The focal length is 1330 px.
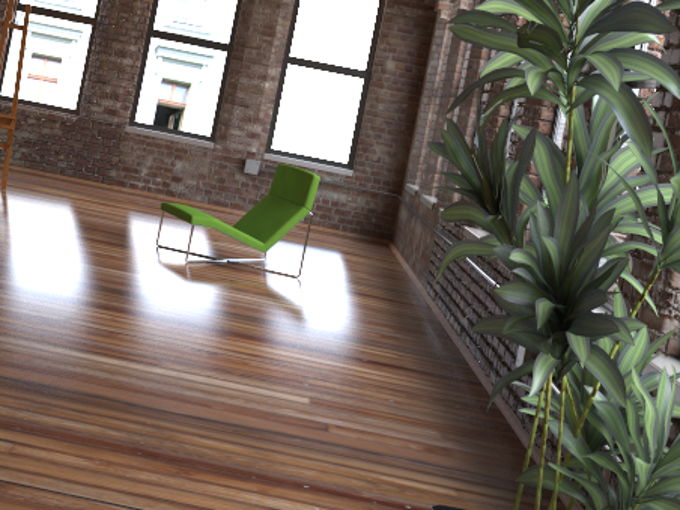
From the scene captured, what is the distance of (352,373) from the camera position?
22.8ft

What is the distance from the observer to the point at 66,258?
28.6ft

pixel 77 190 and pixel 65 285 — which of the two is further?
pixel 77 190

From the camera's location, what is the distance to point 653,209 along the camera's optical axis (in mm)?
4871

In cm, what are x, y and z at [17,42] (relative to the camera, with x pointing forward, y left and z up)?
(1391, 344, 224)

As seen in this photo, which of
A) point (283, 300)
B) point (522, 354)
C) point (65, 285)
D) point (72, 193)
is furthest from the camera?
point (72, 193)

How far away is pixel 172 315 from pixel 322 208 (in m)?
6.70

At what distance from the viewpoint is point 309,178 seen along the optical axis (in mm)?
9997

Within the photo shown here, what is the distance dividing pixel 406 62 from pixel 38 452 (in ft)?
32.7

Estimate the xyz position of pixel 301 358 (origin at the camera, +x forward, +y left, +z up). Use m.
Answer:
(7.04, 0.20, -0.53)

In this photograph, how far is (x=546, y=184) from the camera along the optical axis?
3700mm

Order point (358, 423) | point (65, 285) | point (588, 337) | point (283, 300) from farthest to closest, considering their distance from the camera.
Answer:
point (283, 300) > point (65, 285) > point (358, 423) > point (588, 337)

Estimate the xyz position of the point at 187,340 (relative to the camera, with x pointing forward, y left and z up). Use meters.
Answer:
(6.87, 0.78, -0.43)

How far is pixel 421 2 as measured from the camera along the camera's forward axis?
45.4 ft

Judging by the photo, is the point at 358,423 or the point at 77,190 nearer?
the point at 358,423

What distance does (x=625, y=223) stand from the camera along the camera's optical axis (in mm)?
3728

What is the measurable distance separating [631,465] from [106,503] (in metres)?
1.61

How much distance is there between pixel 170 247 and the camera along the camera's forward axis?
1018 centimetres

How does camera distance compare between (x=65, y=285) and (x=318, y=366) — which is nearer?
(x=318, y=366)

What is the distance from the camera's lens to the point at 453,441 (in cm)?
595

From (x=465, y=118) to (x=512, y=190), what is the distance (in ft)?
23.3

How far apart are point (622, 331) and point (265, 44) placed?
10970mm

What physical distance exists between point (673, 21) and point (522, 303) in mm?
2147
